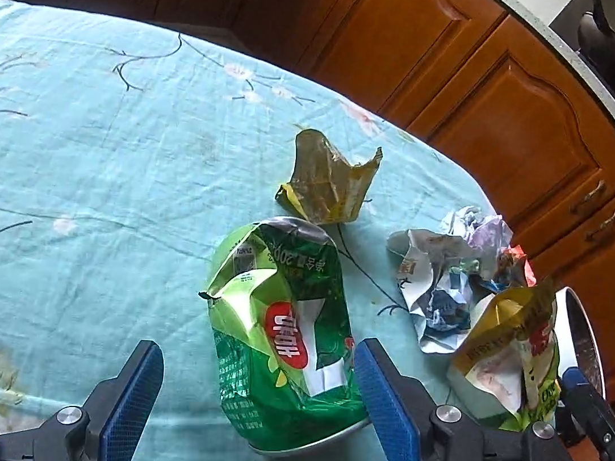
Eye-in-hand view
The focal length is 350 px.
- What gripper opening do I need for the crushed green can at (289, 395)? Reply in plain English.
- The width of the crushed green can at (289, 395) is 5.9 centimeters.
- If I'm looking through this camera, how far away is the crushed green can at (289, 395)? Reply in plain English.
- The crushed green can at (289, 395) has a depth from the camera of 12.1 centimeters.
